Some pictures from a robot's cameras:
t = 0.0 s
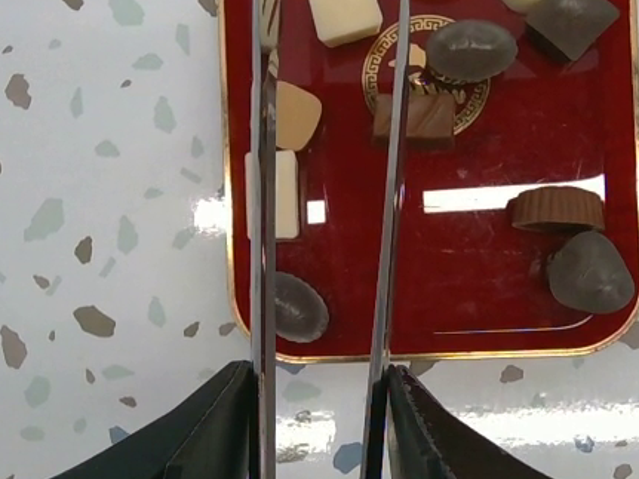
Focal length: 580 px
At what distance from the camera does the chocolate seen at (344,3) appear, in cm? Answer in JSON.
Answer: {"result_cm": 24.3}
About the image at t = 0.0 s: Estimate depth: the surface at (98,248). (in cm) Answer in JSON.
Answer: {"result_cm": 27.2}
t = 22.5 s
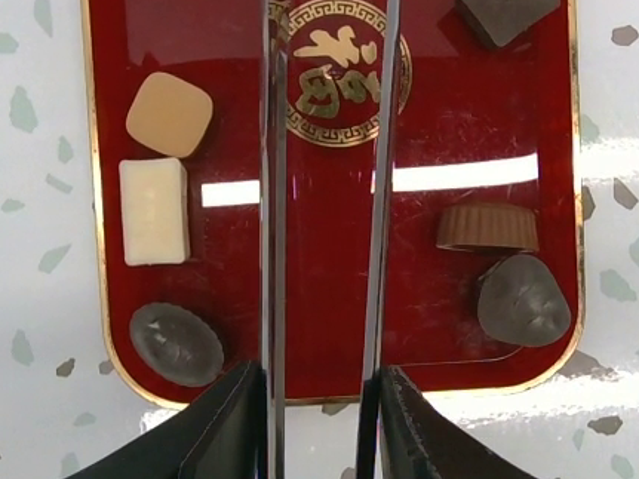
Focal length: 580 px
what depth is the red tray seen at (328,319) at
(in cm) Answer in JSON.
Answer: {"result_cm": 21.7}
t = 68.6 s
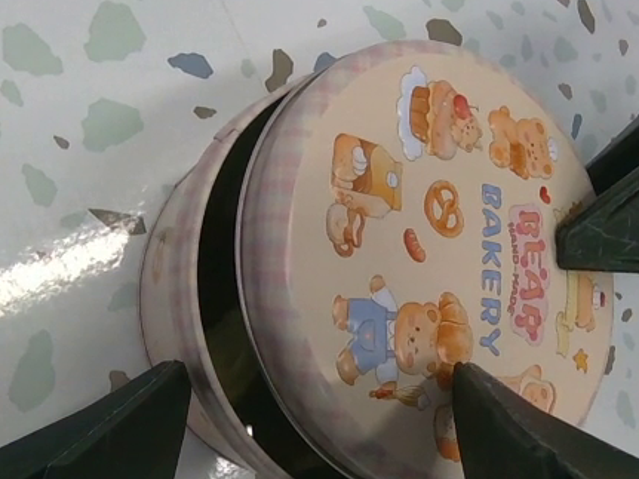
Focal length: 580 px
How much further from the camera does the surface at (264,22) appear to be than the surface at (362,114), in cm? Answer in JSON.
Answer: {"result_cm": 8.5}
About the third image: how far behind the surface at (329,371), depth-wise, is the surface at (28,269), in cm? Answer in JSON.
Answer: {"result_cm": 5.2}
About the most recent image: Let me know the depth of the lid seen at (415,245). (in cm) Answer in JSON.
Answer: {"result_cm": 15.2}
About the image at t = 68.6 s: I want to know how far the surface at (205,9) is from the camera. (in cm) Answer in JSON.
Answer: {"result_cm": 22.5}
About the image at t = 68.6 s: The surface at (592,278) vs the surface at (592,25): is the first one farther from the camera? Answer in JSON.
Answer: {"result": false}
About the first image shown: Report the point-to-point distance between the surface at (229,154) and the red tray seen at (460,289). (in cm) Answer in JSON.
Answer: {"result_cm": 11.3}
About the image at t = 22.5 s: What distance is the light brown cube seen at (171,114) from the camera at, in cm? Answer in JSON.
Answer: {"result_cm": 20.9}
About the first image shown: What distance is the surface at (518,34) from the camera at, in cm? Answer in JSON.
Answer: {"result_cm": 24.9}
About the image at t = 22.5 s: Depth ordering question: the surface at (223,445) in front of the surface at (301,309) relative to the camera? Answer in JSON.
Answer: {"result": true}
